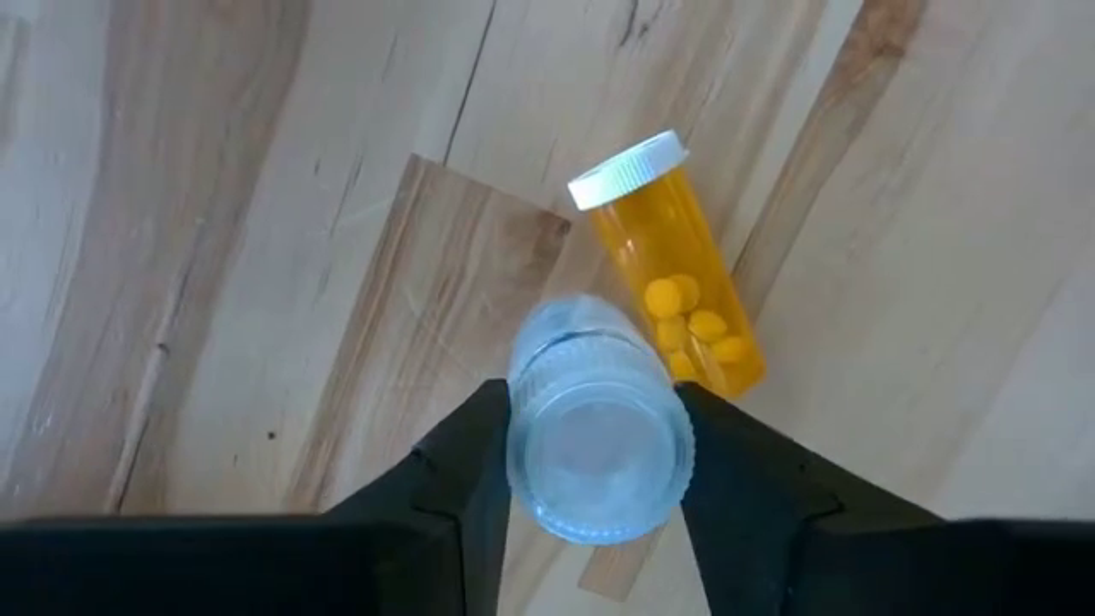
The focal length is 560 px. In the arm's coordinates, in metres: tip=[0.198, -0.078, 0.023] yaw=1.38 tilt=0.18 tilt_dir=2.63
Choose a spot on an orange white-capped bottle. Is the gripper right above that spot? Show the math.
Orange white-capped bottle: pixel (674, 281)
Going straight down, the gripper lands at: (602, 409)
Gap right in the image ≈ 0.019 m
Gap up in the image ≈ 0.022 m
Image right, in the arm's axes = (cos(yaw), sin(yaw)) = (cos(1.38), sin(1.38)) = (0.190, 0.982)
Image up, in the arm's axes = (-sin(yaw), cos(yaw)) = (-0.982, 0.190)
Move = gap right · image right + gap up · image up = 0.019 · (0.190, 0.982) + 0.022 · (-0.982, 0.190) = (-0.018, 0.023) m
Goal = tip + move = (0.198, -0.078) + (-0.018, 0.023) = (0.180, -0.055) m
Distance to move = √((-0.018)² + 0.023²) = 0.029 m
Lined up (within 0.02 m)? 0.029 ≥ 0.02, so no
